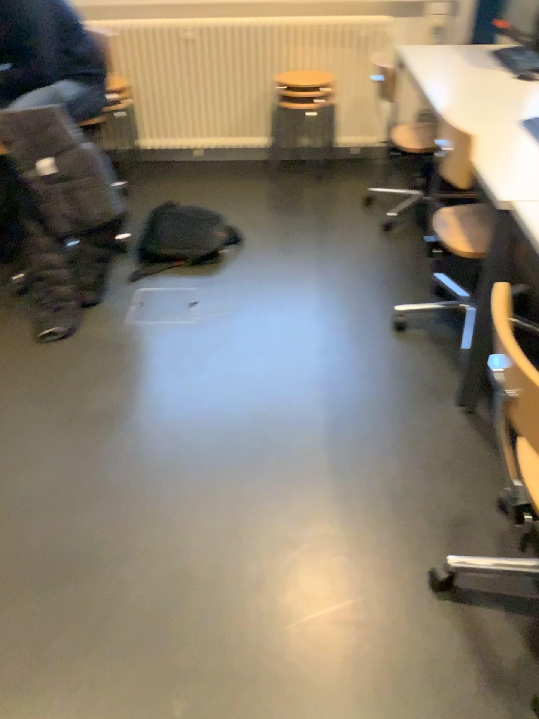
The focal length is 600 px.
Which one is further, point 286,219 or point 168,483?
point 286,219

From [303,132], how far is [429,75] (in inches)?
39.8

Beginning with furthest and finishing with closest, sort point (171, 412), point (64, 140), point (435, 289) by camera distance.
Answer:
point (435, 289)
point (64, 140)
point (171, 412)

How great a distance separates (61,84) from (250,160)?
4.98 ft

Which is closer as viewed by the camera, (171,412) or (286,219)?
(171,412)

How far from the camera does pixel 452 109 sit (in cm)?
264

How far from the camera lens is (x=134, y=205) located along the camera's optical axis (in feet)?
12.3

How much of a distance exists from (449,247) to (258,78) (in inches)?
83.0

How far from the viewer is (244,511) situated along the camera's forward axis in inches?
67.0

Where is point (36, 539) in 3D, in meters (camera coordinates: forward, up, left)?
(1.63, -0.51, 0.63)

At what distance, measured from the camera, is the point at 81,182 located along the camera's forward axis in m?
2.38

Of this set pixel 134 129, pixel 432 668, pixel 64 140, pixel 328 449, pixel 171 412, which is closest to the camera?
pixel 432 668

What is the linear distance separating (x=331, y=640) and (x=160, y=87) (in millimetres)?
3403

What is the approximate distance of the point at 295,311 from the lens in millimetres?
2537

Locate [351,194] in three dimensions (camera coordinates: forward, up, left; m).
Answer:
(3.55, 0.93, -0.49)

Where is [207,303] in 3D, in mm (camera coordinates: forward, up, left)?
(2598, 209, 262)

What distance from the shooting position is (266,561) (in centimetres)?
157

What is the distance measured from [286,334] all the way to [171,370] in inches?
19.3

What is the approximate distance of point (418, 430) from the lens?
6.42 feet

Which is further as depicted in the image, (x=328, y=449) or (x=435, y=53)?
(x=435, y=53)

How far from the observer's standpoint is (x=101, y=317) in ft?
8.25

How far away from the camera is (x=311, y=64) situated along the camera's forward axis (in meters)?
3.67

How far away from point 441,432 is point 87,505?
1.11 m
